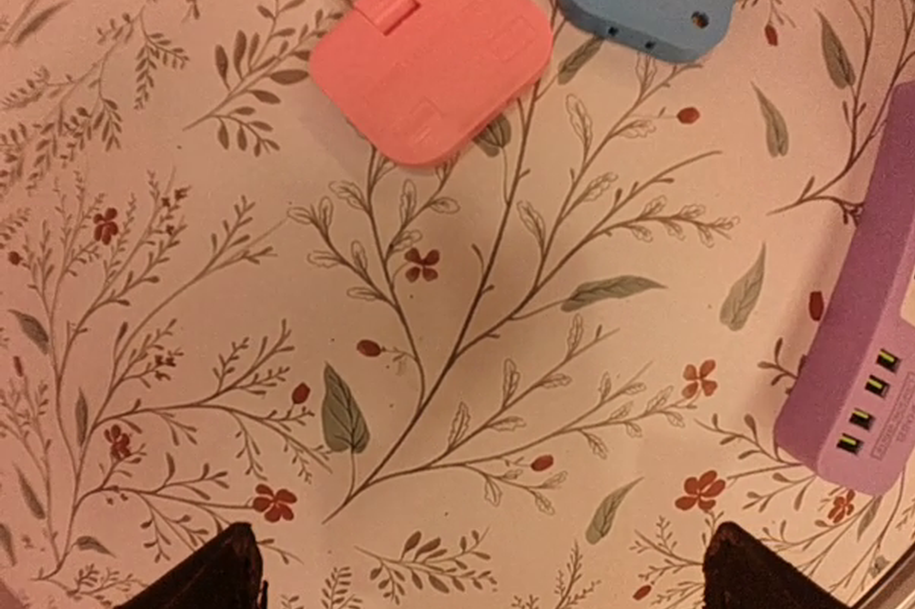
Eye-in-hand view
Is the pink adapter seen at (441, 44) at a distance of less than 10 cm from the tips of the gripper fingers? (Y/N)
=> N.
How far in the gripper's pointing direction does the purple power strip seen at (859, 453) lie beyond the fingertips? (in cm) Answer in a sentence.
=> Projected onto the approach axis, the distance from the fingertips to the purple power strip seen at (859, 453) comes to 4 cm.
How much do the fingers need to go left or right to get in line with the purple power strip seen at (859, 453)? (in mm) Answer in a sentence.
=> In the left-right direction, the purple power strip seen at (859, 453) is displaced from the claw by 131 mm to the right.
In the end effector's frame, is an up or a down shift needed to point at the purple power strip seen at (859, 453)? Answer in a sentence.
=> To aim directly at the purple power strip seen at (859, 453), the end effector must shift, in its own frame, down.
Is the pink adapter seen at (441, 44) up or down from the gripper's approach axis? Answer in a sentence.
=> For pointing at the pink adapter seen at (441, 44), the required vertical shift in the gripper frame is up.
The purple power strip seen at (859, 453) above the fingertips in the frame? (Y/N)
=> Y.
